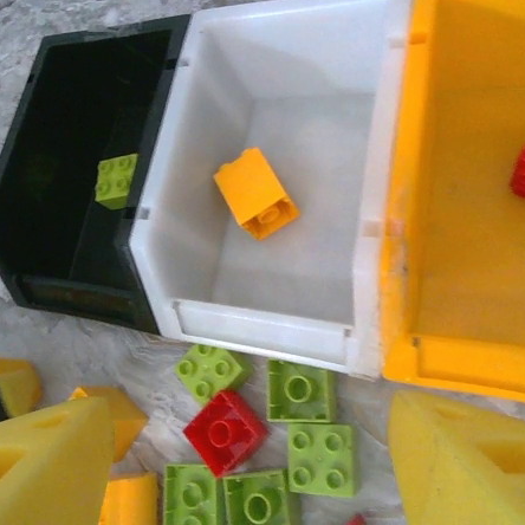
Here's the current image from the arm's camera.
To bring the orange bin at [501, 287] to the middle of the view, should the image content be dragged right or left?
left

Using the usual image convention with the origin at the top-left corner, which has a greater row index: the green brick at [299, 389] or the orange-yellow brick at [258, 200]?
the green brick

